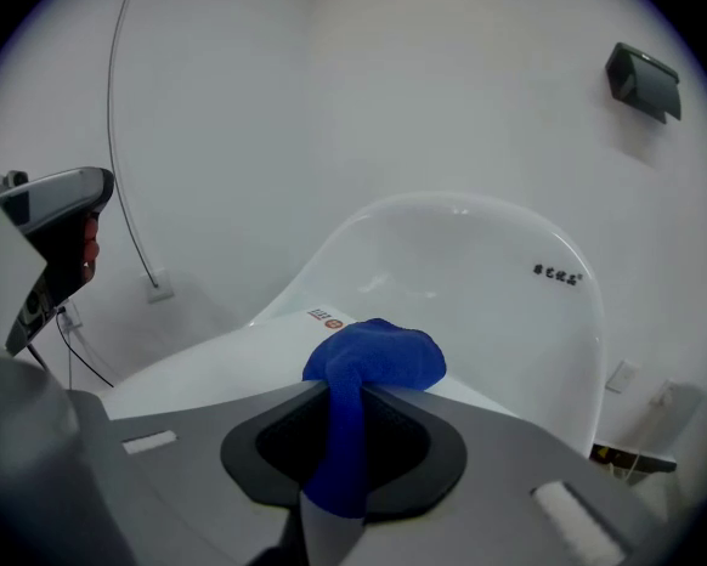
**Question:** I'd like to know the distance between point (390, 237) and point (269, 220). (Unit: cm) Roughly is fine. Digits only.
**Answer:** 59

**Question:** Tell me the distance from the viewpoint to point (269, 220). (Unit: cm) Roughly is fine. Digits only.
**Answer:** 66

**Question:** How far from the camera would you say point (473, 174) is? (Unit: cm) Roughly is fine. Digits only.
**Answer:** 35

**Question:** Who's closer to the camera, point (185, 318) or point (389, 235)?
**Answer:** point (389, 235)

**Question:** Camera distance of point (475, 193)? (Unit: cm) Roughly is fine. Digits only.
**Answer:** 36

